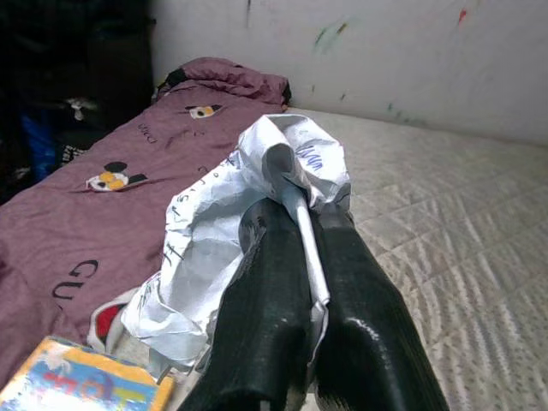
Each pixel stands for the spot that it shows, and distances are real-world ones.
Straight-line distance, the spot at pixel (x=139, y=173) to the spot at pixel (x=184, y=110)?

Around 0.387 meters.

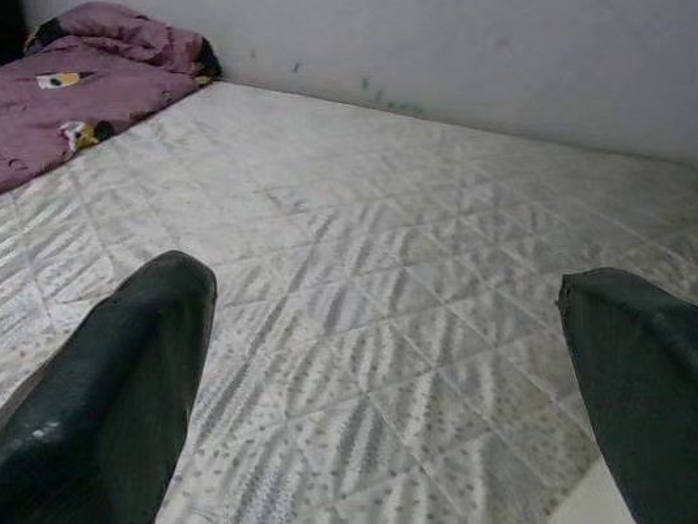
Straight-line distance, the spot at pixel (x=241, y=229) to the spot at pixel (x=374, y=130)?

Around 0.514 meters.

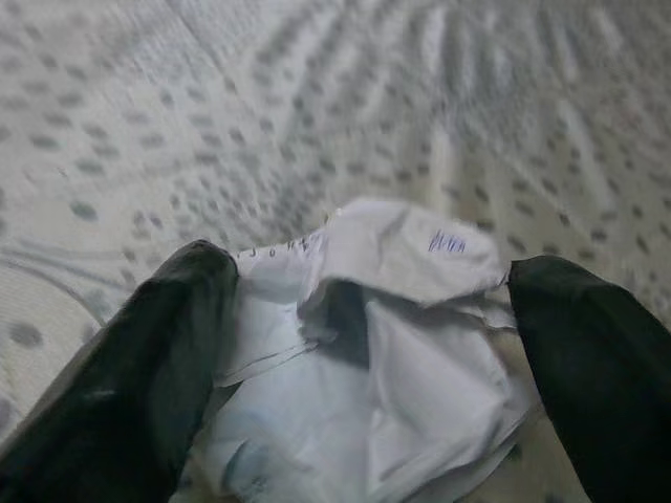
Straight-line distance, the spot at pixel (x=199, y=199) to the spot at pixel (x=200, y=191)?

Around 0.004 meters.

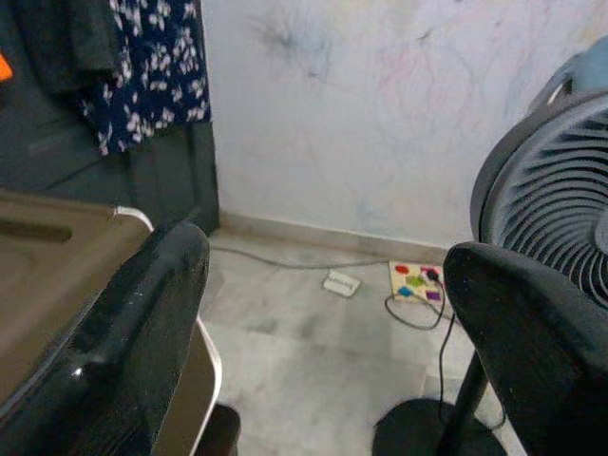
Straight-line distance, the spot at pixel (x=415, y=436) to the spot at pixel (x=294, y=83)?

Around 0.982 meters.

